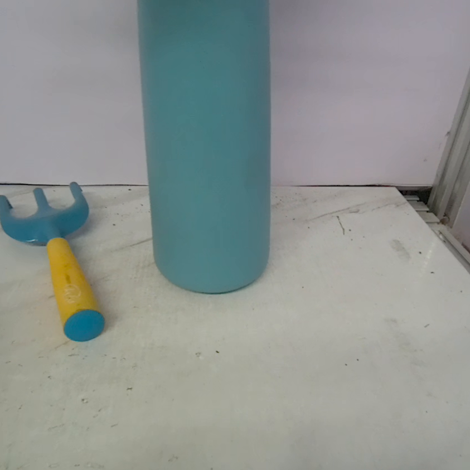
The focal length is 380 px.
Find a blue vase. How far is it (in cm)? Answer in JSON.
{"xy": [203, 3], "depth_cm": 19.8}
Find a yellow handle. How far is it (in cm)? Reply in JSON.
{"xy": [81, 314], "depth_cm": 24.8}
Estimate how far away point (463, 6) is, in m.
0.394
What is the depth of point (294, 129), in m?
0.434
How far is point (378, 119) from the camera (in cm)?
44.6
